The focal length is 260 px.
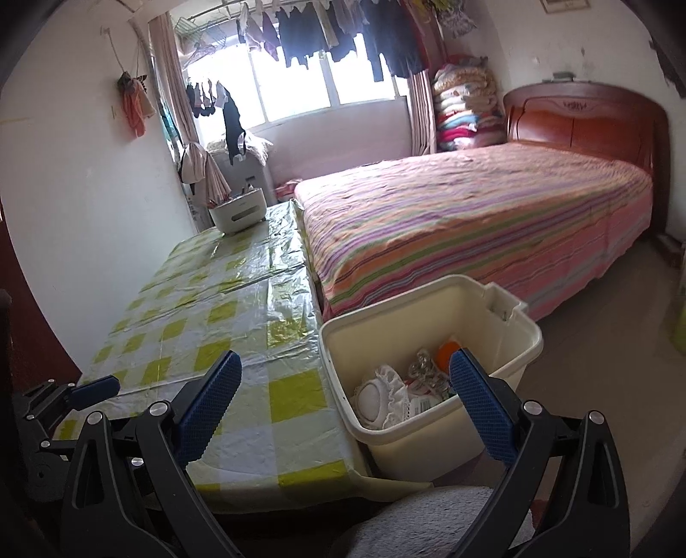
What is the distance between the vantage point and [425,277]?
1.611ft

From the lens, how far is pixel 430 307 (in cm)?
34.0

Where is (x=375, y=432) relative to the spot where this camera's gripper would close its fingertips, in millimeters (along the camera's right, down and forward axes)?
(22, 77, 46)

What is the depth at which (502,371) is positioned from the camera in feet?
0.624

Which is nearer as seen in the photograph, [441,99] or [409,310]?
[409,310]

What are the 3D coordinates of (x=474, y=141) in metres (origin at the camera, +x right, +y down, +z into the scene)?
(1.225, -1.315, 2.018)

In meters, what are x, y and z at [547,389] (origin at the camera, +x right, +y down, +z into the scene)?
(0.606, 0.320, 0.566)

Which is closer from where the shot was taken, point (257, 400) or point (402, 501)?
point (402, 501)

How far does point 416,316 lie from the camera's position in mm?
339

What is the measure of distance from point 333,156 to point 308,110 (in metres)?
0.598

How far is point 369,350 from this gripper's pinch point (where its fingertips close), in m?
0.212

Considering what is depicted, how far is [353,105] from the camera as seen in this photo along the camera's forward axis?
2.446 m

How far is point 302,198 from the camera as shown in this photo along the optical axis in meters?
1.187

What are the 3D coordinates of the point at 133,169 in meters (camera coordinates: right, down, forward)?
(-1.067, -0.564, 0.921)

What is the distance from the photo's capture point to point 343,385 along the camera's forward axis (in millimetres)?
311

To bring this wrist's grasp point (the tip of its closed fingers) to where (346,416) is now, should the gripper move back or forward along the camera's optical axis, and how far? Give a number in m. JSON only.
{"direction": "forward", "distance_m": 0.067}

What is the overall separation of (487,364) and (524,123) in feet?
7.933

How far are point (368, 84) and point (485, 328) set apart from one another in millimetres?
3086

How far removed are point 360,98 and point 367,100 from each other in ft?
0.282

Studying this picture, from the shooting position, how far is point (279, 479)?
0.161m

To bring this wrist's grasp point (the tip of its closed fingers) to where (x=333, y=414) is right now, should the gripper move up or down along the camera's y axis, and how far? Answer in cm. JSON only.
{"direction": "down", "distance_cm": 7.9}

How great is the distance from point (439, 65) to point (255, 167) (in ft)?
7.497

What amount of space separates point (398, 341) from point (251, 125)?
9.241ft

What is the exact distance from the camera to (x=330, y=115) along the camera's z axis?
245.3cm

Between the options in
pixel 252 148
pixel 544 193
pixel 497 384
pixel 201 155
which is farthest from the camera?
pixel 252 148

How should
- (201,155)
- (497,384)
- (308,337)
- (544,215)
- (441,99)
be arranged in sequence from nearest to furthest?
(497,384)
(308,337)
(544,215)
(201,155)
(441,99)

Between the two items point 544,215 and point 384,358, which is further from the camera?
point 544,215
